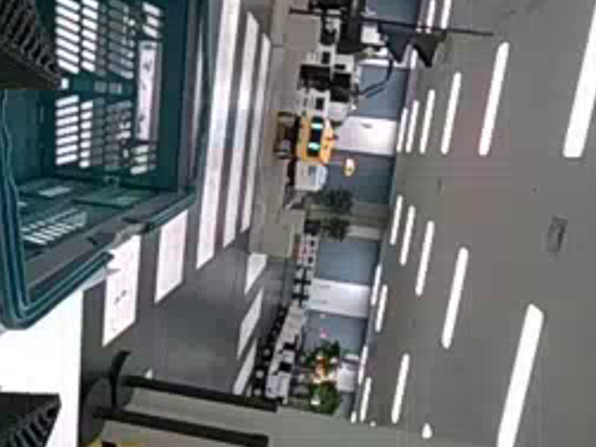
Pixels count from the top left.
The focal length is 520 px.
Work out how much farther the spot at pixel (516,41) lies from the camera than the spot at pixel (480,431) does. Report lengths in meters. Roughly 0.95 m.
Work out how much farther the spot at pixel (392,103) lies from the camera than the spot at pixel (483,388) does. Report lengths in meters. Roughly 6.47 m.
Work out how much farther the spot at pixel (518,53) lies from the camera than the spot at pixel (547,196) does. Report lengths in meters. Roughly 1.31 m.
Straight-line distance, the spot at pixel (547,196) to the spot at pixel (518,53)? Report lengths in meters. Roughly 2.05 m.
What's the 3D distance the spot at pixel (366,298) to the spot at pixel (483,388)? Report lengths in meters. Roughly 6.59 m.
How far is the spot at pixel (366,298) from me, looking through this camera? Report lengths in meters. Roughly 11.54 m.
What's the straight distance from the spot at pixel (392,103) over to the spot at pixel (480,431)? Report lengths in meters. Roughly 7.99 m.
